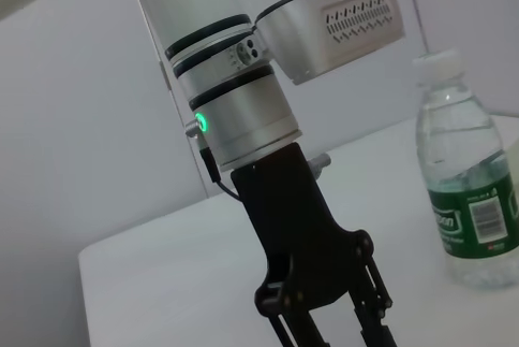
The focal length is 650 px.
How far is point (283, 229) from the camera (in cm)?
38.6
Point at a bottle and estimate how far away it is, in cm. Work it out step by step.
Pixel: (461, 157)
Opposite edges: (433, 54), (498, 287)
Apparent span = √((498 - 433)² + (287 - 54)²) = 242 px
True span ≈ 17.8 cm
Distance from the camera = focal length × true span / apparent span = 650 × 17.8 / 242 = 47.8 cm
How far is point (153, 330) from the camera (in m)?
0.596
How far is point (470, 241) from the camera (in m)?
0.474
